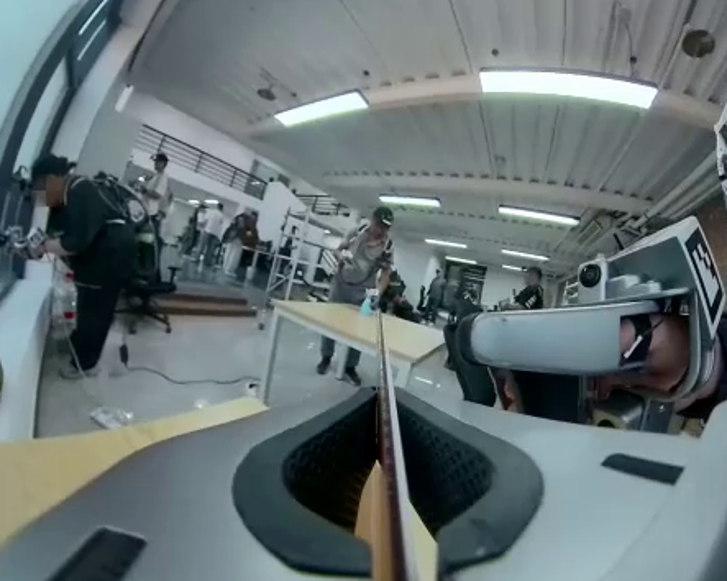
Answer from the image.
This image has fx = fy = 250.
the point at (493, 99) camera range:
1.693m
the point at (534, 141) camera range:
2.045m
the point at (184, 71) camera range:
1.931m
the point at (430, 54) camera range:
1.419m
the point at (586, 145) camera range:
1.731m
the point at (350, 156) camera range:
3.654m
